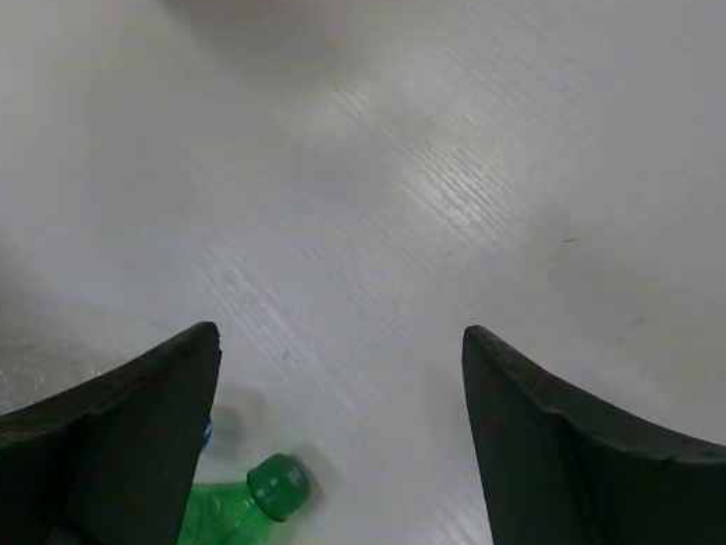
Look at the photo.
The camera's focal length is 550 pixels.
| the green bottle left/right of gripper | Left. |
